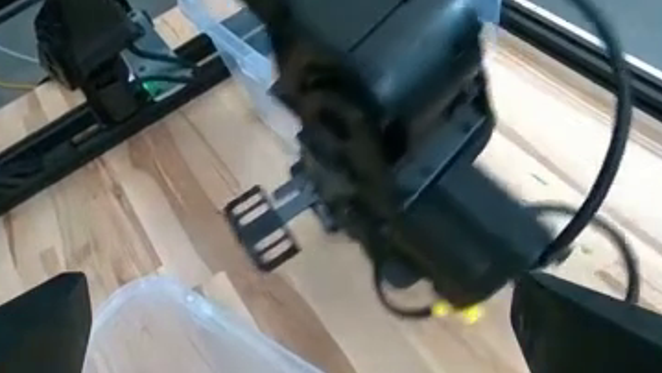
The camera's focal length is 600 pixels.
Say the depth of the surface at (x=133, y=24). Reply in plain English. Along the camera's viewing axis, the surface at (x=133, y=24) is 55 centimetres out.
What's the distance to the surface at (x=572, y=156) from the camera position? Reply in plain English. The camera sees the surface at (x=572, y=156) at a depth of 52 centimetres.
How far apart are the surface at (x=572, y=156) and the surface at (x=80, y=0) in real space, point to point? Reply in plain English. The actual distance between the surface at (x=572, y=156) and the surface at (x=80, y=0) is close to 42 centimetres.
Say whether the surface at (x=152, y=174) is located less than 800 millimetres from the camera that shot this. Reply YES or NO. YES
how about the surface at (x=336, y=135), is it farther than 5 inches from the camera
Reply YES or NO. YES
